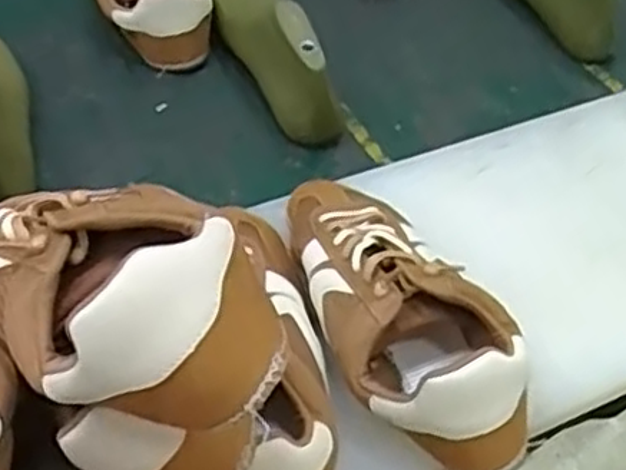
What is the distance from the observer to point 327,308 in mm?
534

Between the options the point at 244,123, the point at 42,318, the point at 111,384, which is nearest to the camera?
the point at 111,384

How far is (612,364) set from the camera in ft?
1.879

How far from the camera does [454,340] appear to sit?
21.61 inches

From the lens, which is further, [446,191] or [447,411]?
[446,191]

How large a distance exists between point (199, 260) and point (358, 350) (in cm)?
18.3

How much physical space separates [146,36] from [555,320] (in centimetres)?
46.0

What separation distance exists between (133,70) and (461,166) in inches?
13.41

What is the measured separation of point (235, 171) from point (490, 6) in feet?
1.139

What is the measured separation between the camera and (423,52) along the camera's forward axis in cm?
86.8

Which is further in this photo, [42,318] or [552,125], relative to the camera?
[552,125]

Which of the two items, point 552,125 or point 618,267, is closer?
point 618,267

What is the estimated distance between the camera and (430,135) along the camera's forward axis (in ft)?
2.597

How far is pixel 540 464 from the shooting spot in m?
0.504

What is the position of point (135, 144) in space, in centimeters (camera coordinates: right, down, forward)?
(-16.1, -8.3, 78.3)

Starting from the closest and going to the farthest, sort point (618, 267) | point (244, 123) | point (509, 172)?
point (618, 267) < point (509, 172) < point (244, 123)

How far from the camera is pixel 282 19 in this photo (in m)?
0.748

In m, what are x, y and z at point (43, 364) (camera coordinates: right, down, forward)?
(-0.111, 0.053, 0.361)

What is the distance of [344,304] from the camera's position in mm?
527

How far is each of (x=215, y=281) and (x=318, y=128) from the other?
0.422 meters

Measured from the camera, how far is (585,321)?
59.5 cm

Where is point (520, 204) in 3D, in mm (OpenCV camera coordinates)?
(163, -24, 661)

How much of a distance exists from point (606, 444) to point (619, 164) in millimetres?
257
